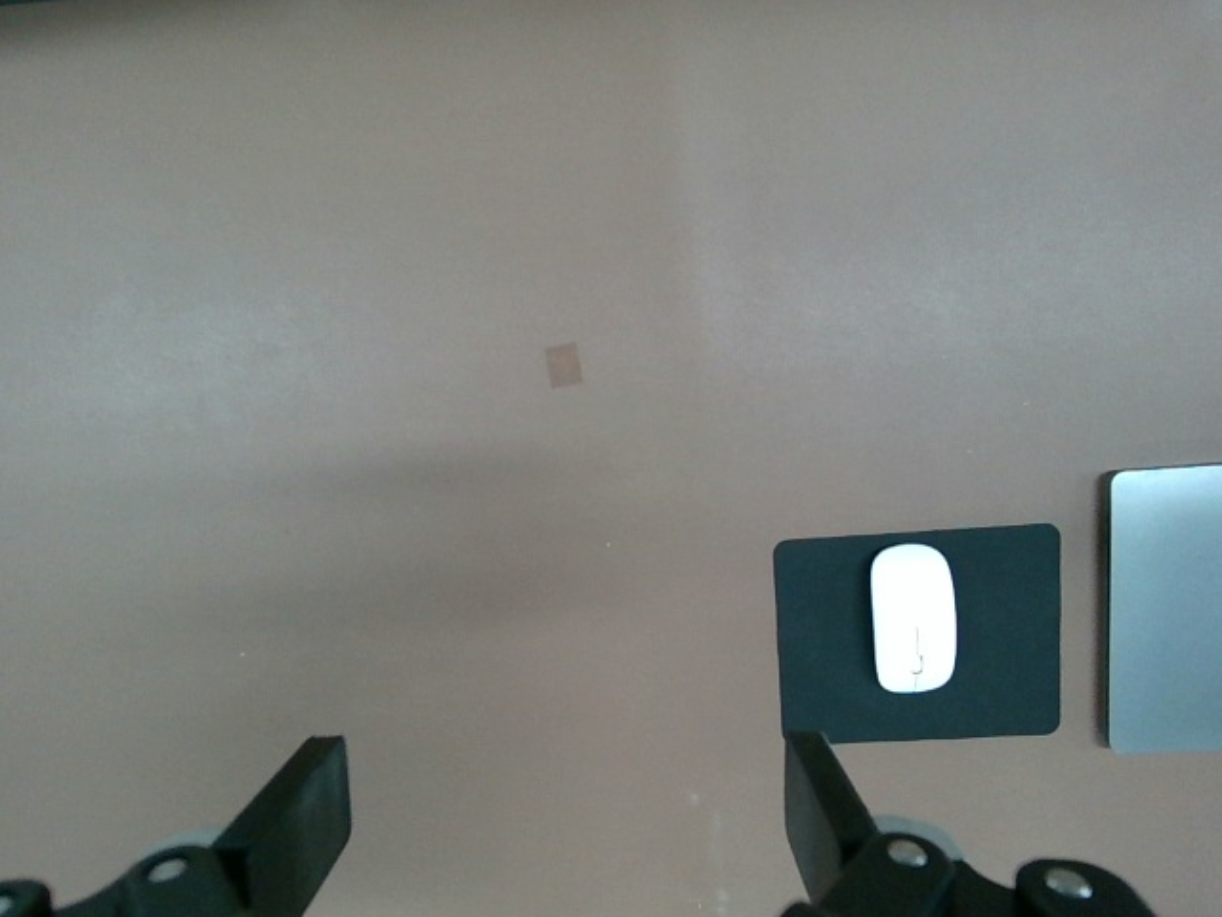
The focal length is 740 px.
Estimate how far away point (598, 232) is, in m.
0.526
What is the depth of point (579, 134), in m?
0.517
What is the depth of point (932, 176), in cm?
50.6
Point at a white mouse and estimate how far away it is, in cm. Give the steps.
Position in the image: (909, 574)
Edge pixels: (909, 543), (919, 690)
Apparent size = sqrt((919 - 909)^2 + (690 - 543)^2) = 147 px
True size ≈ 10.9 cm
Distance = focal length * true size / apparent size = 740 * 10.9 / 147 = 54.9 cm
